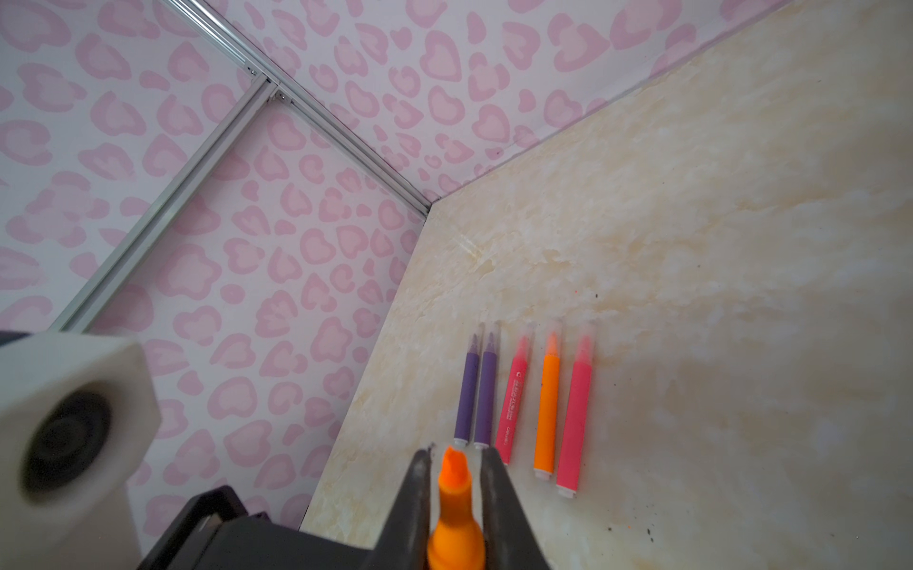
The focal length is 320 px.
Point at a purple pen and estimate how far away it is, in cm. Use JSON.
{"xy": [492, 339], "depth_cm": 38.2}
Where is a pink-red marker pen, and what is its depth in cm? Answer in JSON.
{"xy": [575, 418], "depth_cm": 26.1}
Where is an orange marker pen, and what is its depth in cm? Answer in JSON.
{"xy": [454, 543], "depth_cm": 8.1}
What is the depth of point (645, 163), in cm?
34.6
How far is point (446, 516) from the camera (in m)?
0.09
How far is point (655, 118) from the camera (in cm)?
36.7
